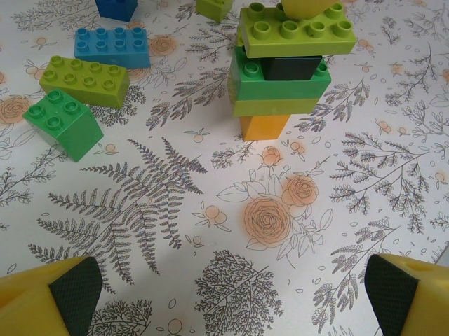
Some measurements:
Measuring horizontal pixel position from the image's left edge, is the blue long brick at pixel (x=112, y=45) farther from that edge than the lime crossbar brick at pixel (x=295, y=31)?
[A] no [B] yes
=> A
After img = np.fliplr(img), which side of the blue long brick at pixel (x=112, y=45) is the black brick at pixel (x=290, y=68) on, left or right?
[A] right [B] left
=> B
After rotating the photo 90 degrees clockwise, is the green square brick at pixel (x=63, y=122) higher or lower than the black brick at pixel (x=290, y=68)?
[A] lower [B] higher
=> B
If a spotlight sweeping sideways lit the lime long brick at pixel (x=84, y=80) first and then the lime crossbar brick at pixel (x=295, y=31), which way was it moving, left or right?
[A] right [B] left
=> A
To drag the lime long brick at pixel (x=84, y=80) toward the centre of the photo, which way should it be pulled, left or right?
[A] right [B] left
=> A
